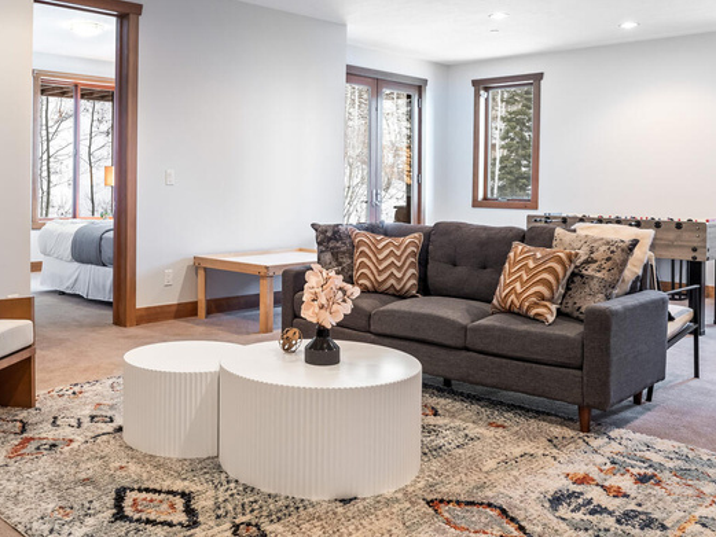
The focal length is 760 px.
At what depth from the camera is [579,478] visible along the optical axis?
120 inches

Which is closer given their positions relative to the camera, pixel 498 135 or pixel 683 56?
pixel 683 56

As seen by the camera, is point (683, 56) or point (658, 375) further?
point (683, 56)

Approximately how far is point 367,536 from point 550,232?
227 cm

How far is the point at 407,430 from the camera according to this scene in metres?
2.86

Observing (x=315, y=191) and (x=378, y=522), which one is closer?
(x=378, y=522)

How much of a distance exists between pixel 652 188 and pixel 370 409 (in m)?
6.54

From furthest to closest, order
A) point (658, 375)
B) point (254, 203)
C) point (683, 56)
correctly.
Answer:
point (683, 56)
point (254, 203)
point (658, 375)

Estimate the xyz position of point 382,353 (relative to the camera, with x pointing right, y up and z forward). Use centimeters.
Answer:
(9, -35, 326)

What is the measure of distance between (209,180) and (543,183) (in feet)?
14.8

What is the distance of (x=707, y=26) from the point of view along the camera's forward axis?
24.8 feet

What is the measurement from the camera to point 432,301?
4242 millimetres

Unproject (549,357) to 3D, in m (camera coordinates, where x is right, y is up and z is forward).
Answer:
(0.84, -0.39, 3.61)

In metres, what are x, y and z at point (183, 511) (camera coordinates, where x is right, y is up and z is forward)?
(-0.58, -0.79, 2.53)

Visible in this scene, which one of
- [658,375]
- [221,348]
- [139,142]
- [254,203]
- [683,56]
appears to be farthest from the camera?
[683,56]

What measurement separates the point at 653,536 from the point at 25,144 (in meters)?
3.73

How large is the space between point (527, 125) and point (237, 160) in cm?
427

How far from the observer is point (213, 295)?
6234 millimetres

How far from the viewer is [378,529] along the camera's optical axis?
2.50 meters

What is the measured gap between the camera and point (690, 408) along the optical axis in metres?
4.08

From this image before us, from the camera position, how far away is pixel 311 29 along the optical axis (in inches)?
270

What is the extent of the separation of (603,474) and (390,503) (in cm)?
90

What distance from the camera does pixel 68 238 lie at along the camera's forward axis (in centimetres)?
685
